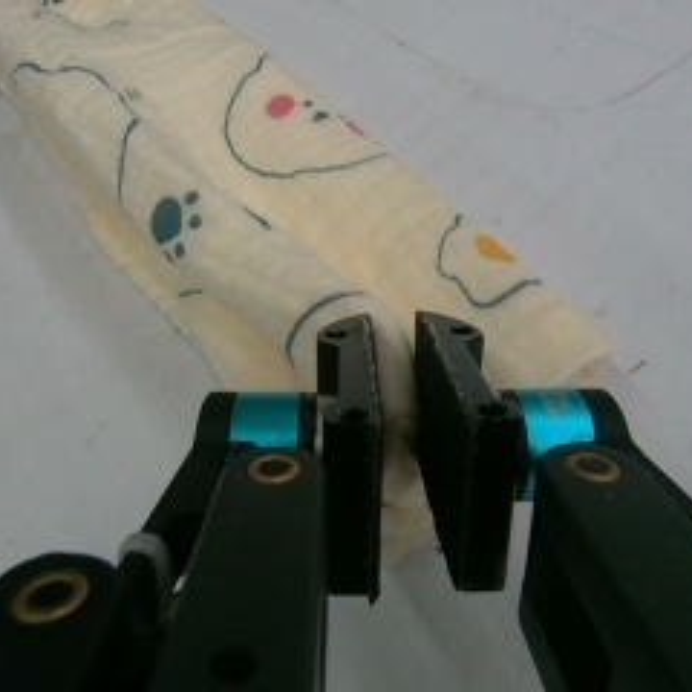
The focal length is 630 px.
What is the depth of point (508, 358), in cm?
11.0
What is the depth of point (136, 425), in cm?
14.8
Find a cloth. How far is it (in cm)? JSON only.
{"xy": [272, 226], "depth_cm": 14.6}
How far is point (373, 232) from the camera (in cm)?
14.2
